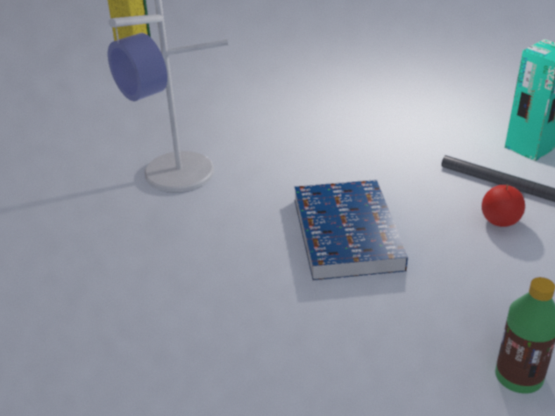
<question>Find the depth of the book near (x=348, y=230). Report lengths in feet. Leave out the unit.</question>
<answer>4.0</answer>
<question>Tell me how far into the scene the box near (x=540, y=98) sits, measured from the camera. Report lengths in feet. Leave out the unit.</question>
<answer>4.5</answer>
<question>Looking at this photo, what's the depth of the bottle near (x=529, y=338)? Report lengths in feet. Leave out the unit.</question>
<answer>3.0</answer>
<question>Can you tell how far pixel (x=492, y=325) is from the camera? Report lengths in feet. Leave out the unit.</question>
<answer>3.5</answer>
